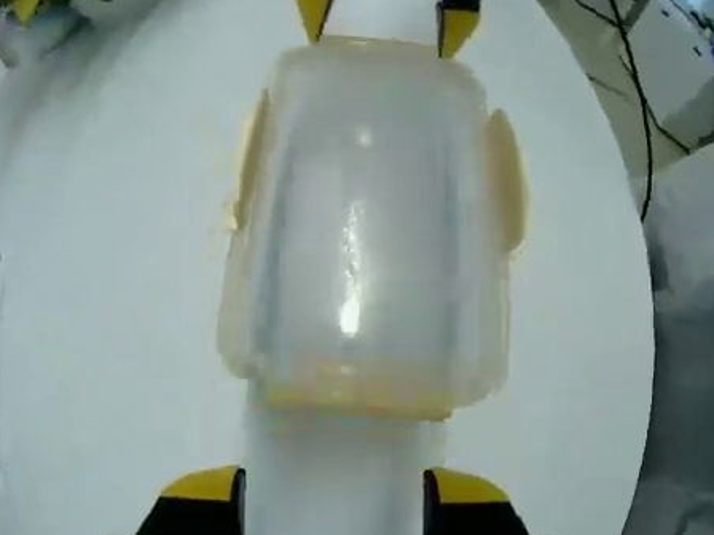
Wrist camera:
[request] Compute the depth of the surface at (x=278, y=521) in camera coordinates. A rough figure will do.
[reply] About 0.15 m
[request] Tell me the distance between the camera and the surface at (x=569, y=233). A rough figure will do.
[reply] About 0.21 m
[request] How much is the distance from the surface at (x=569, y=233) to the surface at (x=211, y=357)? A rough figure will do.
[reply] About 0.25 m
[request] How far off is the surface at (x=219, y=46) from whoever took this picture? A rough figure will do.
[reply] About 0.25 m
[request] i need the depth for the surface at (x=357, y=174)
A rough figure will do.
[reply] About 0.21 m
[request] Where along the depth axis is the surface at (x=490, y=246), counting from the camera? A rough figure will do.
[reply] About 0.20 m
